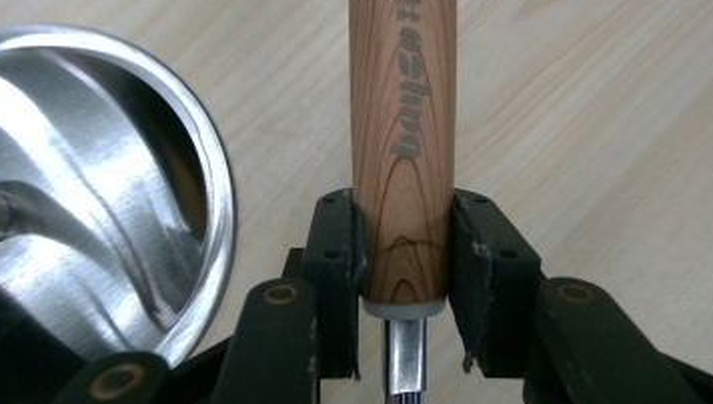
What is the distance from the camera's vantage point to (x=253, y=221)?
0.162 m

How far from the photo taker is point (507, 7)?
0.569 ft

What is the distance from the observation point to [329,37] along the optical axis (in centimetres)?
17.3

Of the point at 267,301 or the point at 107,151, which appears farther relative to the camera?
the point at 107,151

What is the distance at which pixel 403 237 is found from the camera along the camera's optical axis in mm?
91

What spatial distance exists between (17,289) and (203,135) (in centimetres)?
8.6

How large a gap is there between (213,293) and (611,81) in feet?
0.569

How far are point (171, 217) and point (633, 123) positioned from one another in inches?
7.12

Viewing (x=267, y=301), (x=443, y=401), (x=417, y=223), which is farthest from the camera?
(x=443, y=401)

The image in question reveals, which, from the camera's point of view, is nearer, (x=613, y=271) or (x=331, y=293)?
(x=331, y=293)

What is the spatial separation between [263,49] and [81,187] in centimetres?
8.7

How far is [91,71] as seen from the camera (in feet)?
0.559

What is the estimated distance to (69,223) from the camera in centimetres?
16.2

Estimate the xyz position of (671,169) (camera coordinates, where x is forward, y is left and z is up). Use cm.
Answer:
(16.4, -12.2, 1.3)

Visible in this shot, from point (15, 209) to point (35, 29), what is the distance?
0.072m

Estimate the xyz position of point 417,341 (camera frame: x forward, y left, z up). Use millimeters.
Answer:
(94, -13, -30)

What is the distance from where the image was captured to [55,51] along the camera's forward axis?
17.1cm

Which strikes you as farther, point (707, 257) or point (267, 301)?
point (707, 257)

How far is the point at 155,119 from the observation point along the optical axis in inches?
6.60

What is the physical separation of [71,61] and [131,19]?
0.028 metres

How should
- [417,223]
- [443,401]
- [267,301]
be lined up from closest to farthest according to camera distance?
[267,301] → [417,223] → [443,401]

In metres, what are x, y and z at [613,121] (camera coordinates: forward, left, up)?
(0.166, -0.101, 0.032)

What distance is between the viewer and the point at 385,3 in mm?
85
